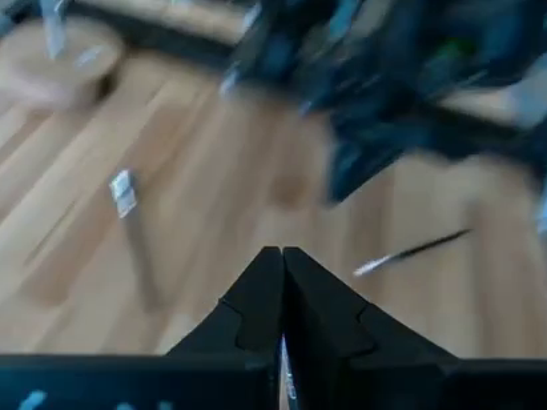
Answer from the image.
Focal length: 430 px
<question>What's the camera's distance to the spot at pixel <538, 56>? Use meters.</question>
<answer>Roughly 0.32m.</answer>
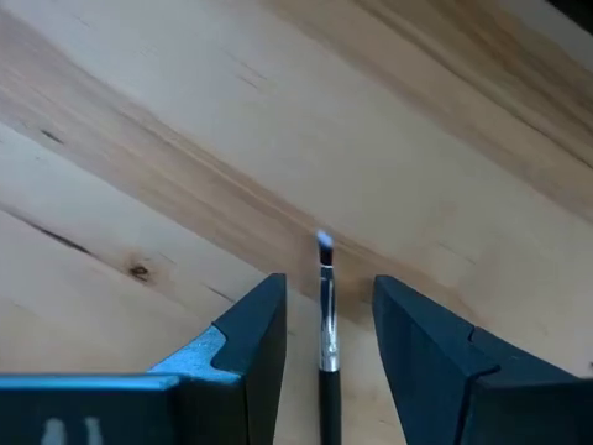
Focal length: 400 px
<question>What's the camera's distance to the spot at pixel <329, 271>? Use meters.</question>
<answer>Roughly 0.11m.</answer>
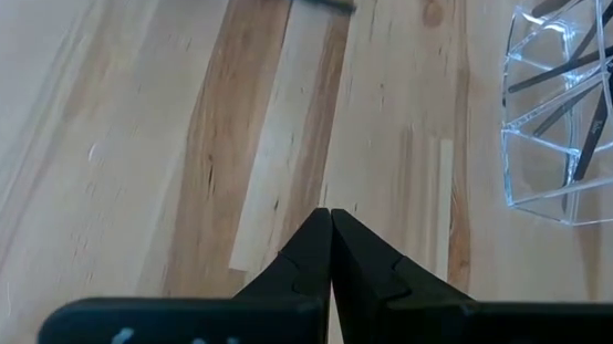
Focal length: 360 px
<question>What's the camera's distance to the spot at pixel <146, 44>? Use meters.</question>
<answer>Roughly 0.23m.</answer>
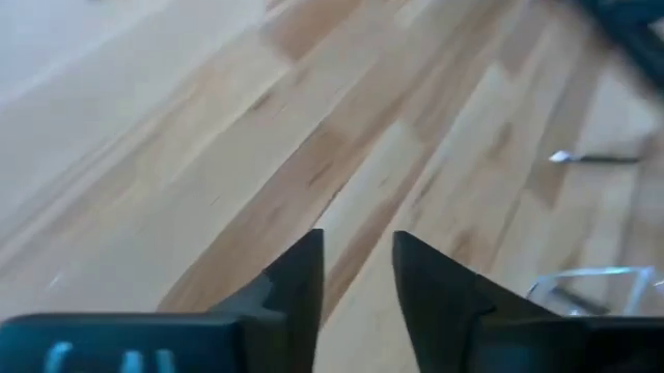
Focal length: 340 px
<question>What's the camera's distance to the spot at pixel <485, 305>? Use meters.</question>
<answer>Roughly 0.06m.</answer>
